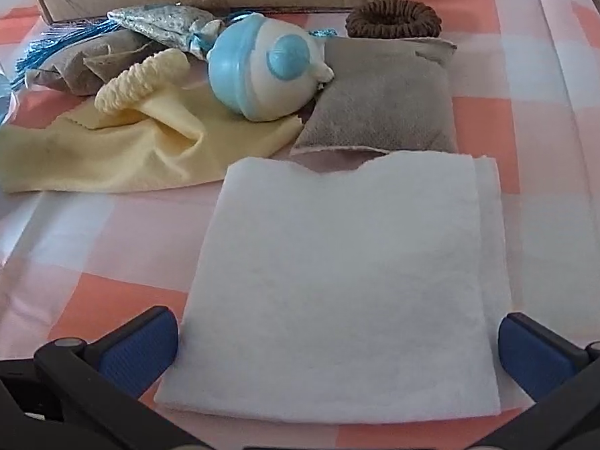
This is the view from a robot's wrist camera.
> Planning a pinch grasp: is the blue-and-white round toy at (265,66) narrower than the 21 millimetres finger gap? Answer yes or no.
no
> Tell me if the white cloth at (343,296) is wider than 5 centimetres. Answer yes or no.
yes
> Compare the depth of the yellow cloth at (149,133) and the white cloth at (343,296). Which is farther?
That's the yellow cloth.
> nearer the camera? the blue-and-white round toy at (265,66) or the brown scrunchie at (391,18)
That's the blue-and-white round toy.
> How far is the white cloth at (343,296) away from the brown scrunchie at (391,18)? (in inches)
I'd say 6.7 inches.
